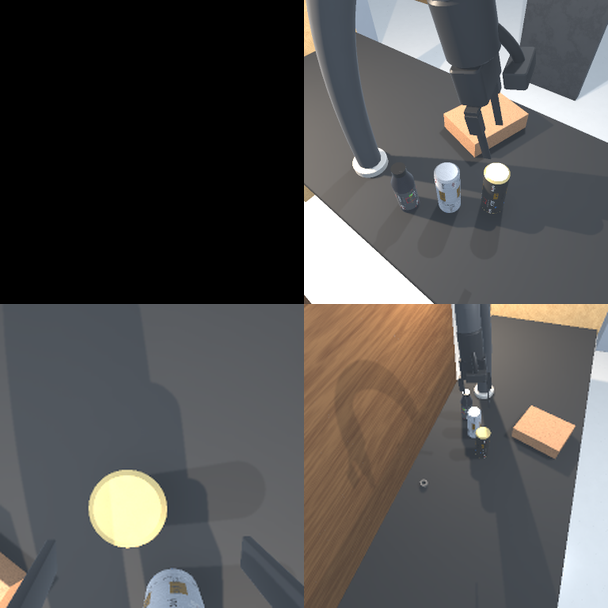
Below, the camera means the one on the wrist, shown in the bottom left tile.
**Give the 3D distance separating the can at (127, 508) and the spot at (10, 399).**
22.8 centimetres

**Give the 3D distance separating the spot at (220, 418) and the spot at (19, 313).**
26.7 centimetres

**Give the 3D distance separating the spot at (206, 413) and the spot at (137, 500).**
17.1 centimetres

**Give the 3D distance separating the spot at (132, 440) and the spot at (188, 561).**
14.0 centimetres

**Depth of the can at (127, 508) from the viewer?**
24.0 centimetres

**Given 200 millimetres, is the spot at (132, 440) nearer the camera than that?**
no

